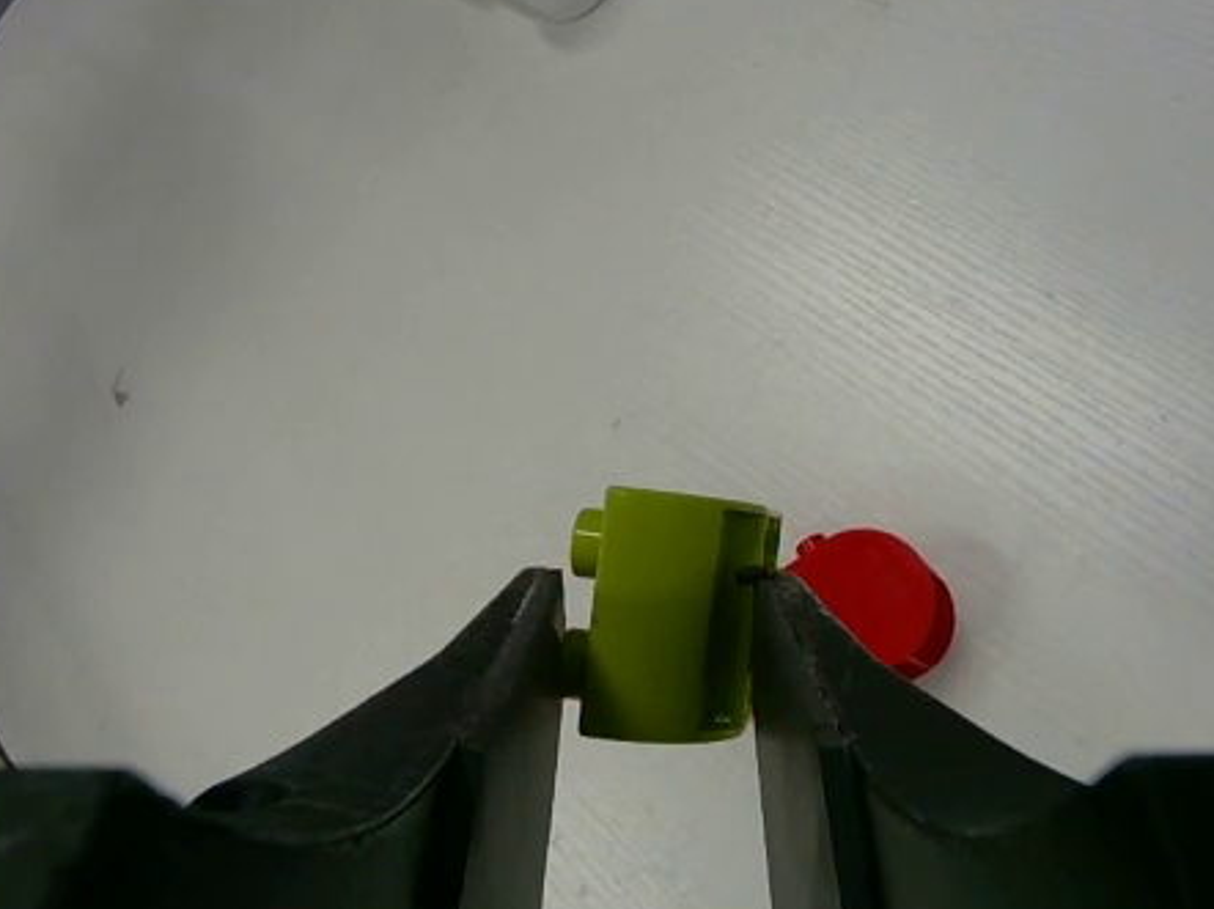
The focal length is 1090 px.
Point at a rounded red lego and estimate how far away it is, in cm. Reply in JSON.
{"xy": [869, 575], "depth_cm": 28.2}
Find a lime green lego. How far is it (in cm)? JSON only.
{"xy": [660, 657], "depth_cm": 13.6}
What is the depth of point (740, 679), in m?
0.141
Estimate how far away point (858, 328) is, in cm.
33.7
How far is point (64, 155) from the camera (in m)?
0.547
